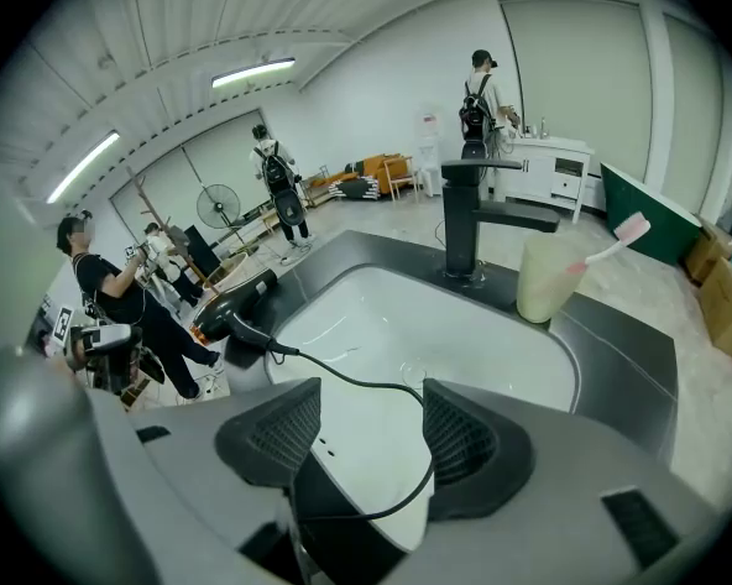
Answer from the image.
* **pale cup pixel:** (544, 277)
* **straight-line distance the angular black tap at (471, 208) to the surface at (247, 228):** 4.41 meters.
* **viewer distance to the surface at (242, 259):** 1.94 meters.
